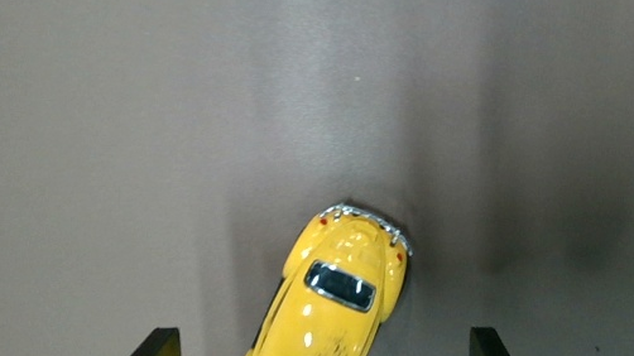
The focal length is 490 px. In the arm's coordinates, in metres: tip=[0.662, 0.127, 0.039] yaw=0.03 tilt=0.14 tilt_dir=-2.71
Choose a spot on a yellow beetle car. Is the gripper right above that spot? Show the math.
Yellow beetle car: pixel (346, 263)
Spot straight below the gripper: (328, 331)
Gap right in the picture ≈ 0.006 m
Gap up in the picture ≈ 0.021 m
Picture right, in the arm's axes = (cos(yaw), sin(yaw)) = (cos(0.03), sin(0.03)) = (1.000, 0.030)
Picture up, in the arm's axes = (-sin(yaw), cos(yaw)) = (-0.030, 1.000)
Move = gap right × picture right + gap up × picture up = 0.006 × (1.000, 0.030) + 0.021 × (-0.030, 1.000) = (0.005, 0.021) m
Goal = tip + move = (0.662, 0.127) + (0.005, 0.021) = (0.667, 0.148) m
Distance to move = √(0.005² + 0.021²) = 0.022 m
Lined up (within 0.02 m)? 0.022 ≥ 0.02, so no
